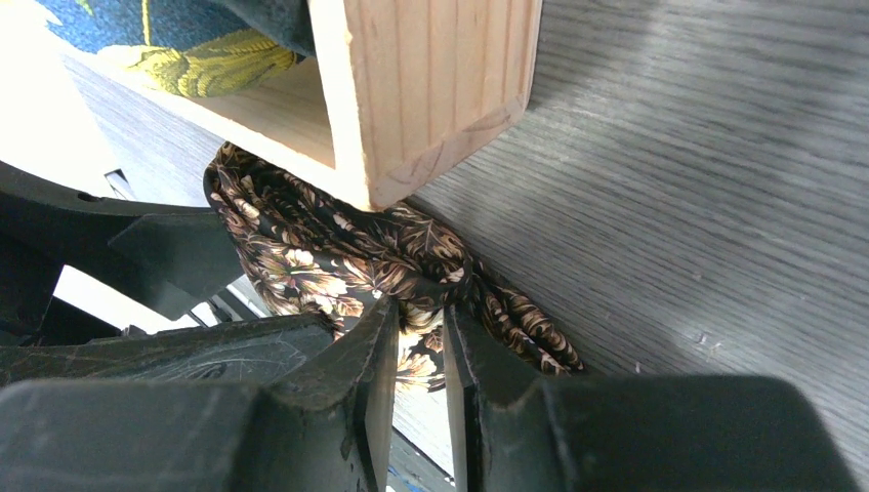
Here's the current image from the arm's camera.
Quick sanity check: is the fabric at (330,256) closer than 0.06 m to the end effector tips? (yes/no) Yes.
